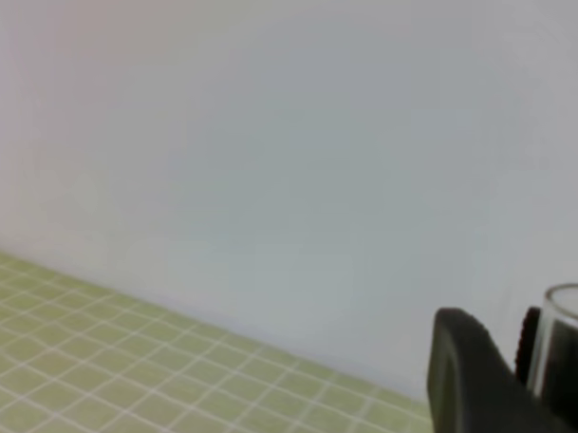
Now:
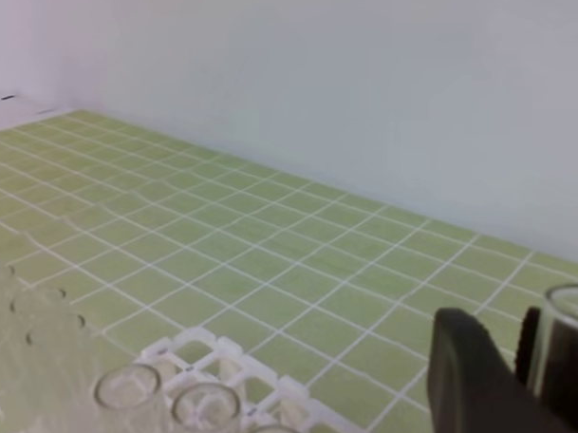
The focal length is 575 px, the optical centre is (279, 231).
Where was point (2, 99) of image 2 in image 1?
out of view
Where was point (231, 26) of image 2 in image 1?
[130, 190]
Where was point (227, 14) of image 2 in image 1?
[127, 180]
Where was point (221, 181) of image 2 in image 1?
[117, 325]
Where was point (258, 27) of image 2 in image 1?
[155, 194]
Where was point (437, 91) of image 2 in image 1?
[302, 260]
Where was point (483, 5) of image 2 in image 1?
[334, 204]
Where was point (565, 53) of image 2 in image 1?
[392, 244]
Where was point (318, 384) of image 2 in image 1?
out of view
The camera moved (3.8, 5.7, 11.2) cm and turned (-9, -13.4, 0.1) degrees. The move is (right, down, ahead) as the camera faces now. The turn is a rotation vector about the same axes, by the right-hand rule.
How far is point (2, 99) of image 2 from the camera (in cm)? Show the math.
In image 1: out of view, so can't triangulate
Depth by eye ~ 104.0 cm
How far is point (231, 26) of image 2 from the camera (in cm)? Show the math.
In image 1: (130, 190)
Lens distortion: small
Without the rotation = (130, 190) rotated by (9, 13.4, -0.1) degrees = (266, 100)
Parallax in y = 100 - 26 = 74 px
Pixels from centre = 100 - 231 = -131 px
Depth = (focal length * move down - pixels from centre * move ahead) / parallax = (575 * 5.7 - (-131) * 11.2) / 74 = (3277.5 - (-1467.2)) / 74 = 4744.7 / 74 = 64.1 cm
